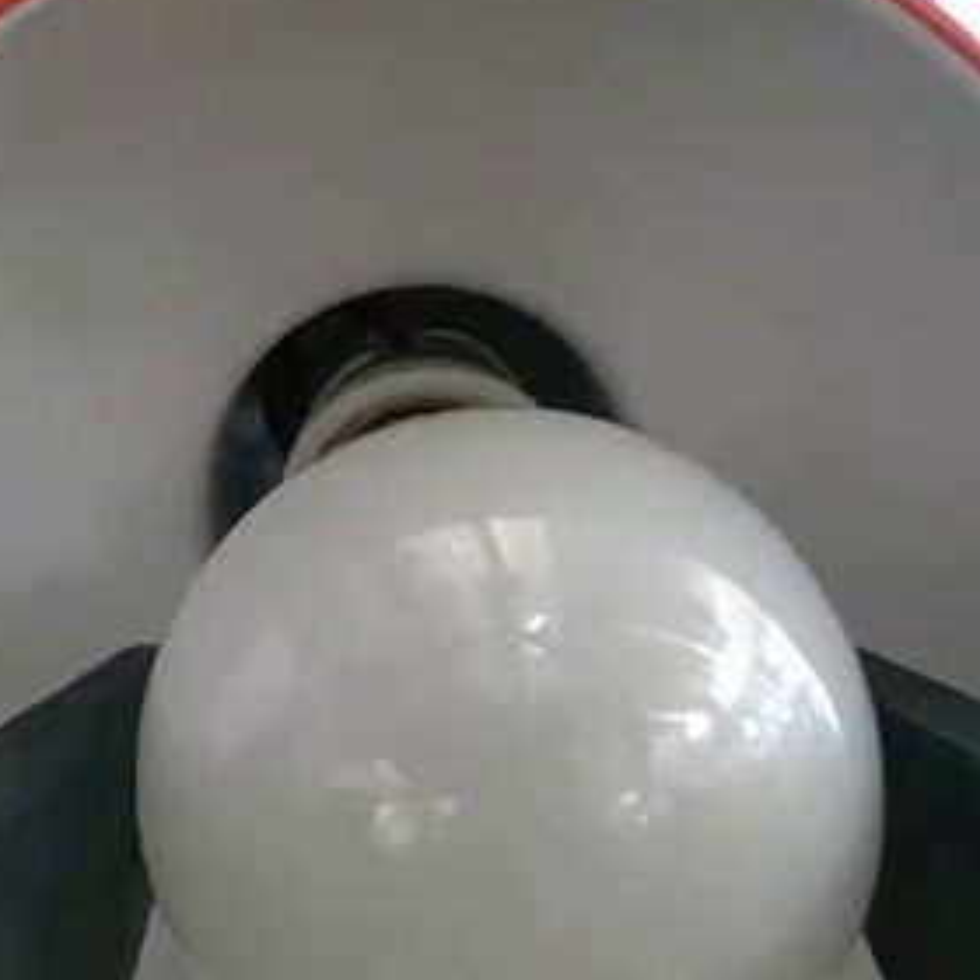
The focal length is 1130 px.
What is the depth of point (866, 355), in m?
0.107
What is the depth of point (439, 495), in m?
0.080
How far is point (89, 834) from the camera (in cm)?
8.1
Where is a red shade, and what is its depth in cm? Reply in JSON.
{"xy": [439, 320], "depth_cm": 12.5}
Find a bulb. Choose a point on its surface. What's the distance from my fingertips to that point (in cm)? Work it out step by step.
Where the fingertips would meet: at (498, 689), depth ≈ 10.9 cm
Bulb: at (509, 782), depth ≈ 7.4 cm
Forward = object depth - fingertip depth = 7.4 - 10.9 = -3.5 cm
Right of the fingertips ≈ -0.3 cm
Down from the fingertips ≈ 0.0 cm
Straight-line distance = √(forward² + right² + down²) = √((-3.5)² + (-0.3)² + 0.0²) = 3.5 cm
